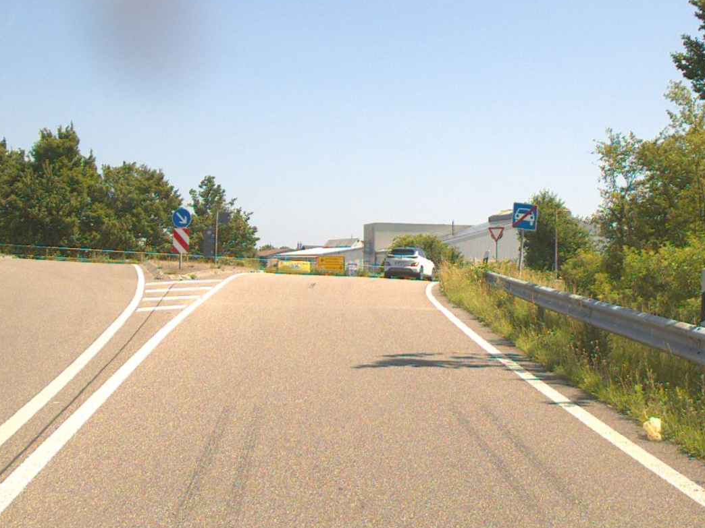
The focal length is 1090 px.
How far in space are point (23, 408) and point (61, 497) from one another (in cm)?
333

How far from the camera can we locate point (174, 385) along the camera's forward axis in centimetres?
1054

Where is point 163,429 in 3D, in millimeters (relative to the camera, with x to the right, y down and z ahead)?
(-1440, 1199, 8312)

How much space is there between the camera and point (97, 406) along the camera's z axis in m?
9.33

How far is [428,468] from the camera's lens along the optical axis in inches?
280

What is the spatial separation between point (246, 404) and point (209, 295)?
50.9ft

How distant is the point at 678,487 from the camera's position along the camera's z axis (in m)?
6.69

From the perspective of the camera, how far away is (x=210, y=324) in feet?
56.2

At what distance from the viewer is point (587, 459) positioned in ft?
24.3

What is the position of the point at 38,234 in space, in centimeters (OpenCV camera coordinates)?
(-2071, -186, 7174)

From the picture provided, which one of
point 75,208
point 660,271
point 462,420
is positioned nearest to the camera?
point 462,420

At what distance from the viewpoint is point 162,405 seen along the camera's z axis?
9.33m

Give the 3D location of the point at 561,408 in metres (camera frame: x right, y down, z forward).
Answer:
(1.81, 1.20, 9.52)

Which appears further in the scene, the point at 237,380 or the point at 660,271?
the point at 660,271

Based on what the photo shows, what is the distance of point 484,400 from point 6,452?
14.4 ft

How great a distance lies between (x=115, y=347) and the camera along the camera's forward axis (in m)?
13.6

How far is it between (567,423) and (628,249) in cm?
1924

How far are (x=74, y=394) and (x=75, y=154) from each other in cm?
6636

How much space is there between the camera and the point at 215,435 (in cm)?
801

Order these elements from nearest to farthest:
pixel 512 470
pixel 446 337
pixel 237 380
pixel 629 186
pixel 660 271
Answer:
1. pixel 512 470
2. pixel 237 380
3. pixel 446 337
4. pixel 660 271
5. pixel 629 186

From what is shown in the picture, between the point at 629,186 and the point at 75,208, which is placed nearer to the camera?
the point at 629,186

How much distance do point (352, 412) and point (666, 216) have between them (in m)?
23.1

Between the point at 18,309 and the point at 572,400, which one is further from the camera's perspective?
the point at 18,309
